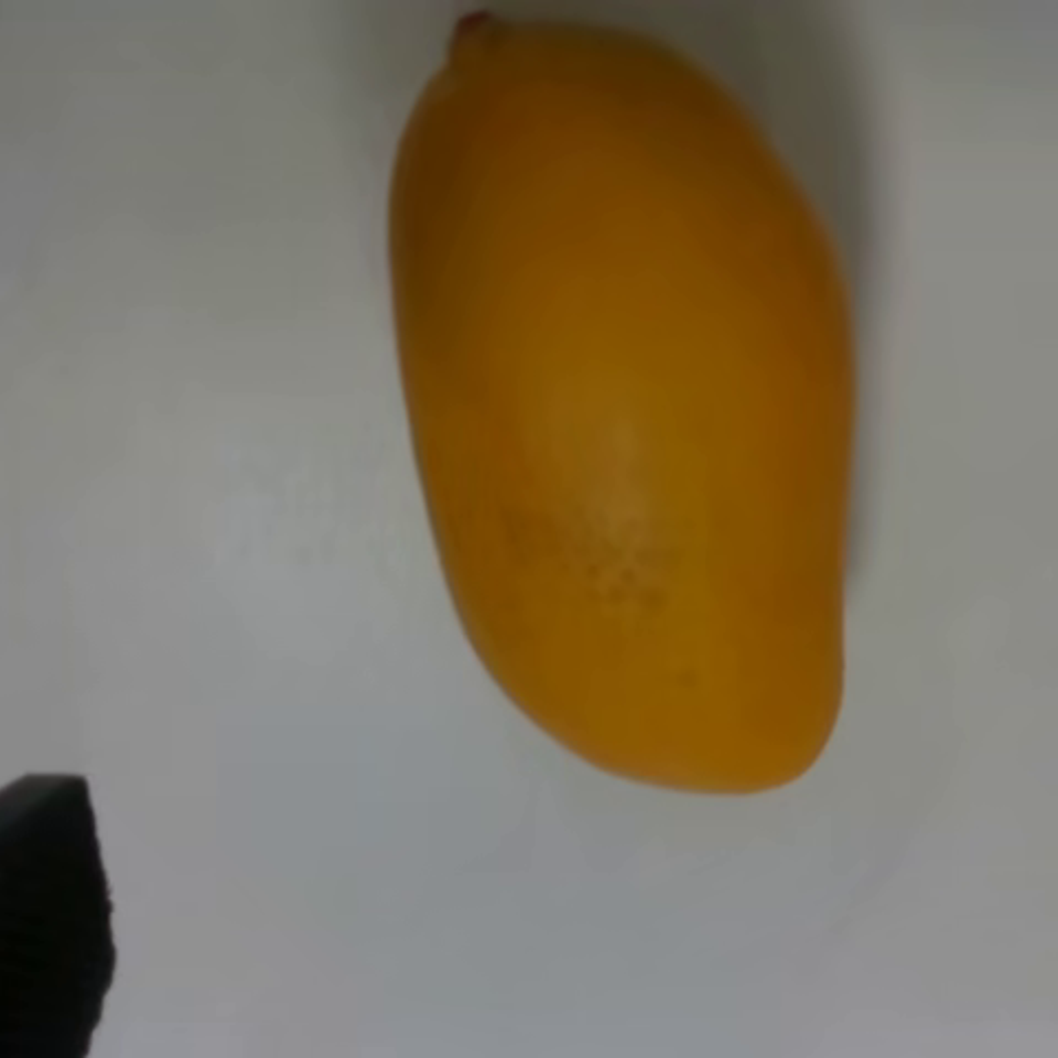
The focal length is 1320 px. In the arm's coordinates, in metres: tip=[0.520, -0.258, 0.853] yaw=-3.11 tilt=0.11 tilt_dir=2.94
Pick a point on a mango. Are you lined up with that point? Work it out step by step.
Mango: pixel (622, 397)
Going straight down, the gripper lands at: (619, 581)
Gap right in the picture ~ 0.001 m
Gap up in the picture ~ 0.025 m
Picture right, in the arm's axes = (cos(yaw), sin(yaw)) = (cos(-3.11), sin(-3.11)) = (-1.000, -0.032)
Picture up, in the arm's axes = (-sin(yaw), cos(yaw)) = (0.032, -1.000)
Move = gap right * picture right + gap up * picture up = 0.001 * (-1.000, -0.032) + 0.025 * (0.032, -1.000) = (0.000, -0.025) m
New position = tip + move = (0.520, -0.258) + (0.000, -0.025) = (0.520, -0.283) m
Distance to move = sqrt(0.000**2 + (-0.025)**2) = 0.025 m
Lined up (within 0.02 m)? 0.025 >= 0.02, so no
